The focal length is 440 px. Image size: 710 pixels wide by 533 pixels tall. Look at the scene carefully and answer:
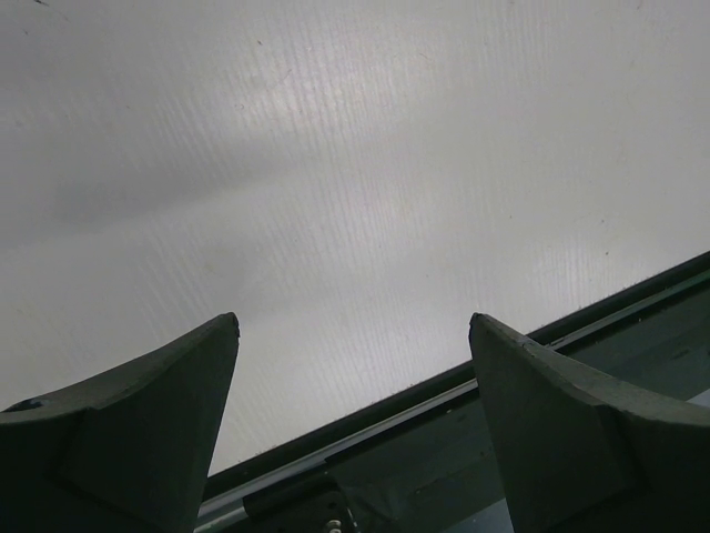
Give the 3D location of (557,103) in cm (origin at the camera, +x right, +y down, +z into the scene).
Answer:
(12.5, -10.6, 26.9)

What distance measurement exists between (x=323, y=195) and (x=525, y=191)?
0.137m

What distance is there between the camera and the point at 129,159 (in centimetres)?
20.3

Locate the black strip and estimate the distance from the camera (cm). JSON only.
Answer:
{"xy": [404, 402], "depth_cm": 31.8}

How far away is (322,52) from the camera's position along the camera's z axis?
0.704 feet

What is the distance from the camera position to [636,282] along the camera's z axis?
35.6cm

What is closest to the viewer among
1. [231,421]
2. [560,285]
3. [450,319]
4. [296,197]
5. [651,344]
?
[296,197]

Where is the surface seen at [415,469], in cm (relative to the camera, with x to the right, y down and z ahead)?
(4.5, 15.4, 34.2)

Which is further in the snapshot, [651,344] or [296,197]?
[651,344]

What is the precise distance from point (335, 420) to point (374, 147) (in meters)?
0.184

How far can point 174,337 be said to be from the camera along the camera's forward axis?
0.242 metres

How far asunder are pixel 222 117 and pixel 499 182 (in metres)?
0.171

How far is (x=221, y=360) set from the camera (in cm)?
13.1

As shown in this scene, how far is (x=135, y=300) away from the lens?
0.228 metres

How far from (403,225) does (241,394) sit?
144 mm

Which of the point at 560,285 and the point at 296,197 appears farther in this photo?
the point at 560,285

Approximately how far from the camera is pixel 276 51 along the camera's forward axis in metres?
0.207

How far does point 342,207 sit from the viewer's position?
0.247 m
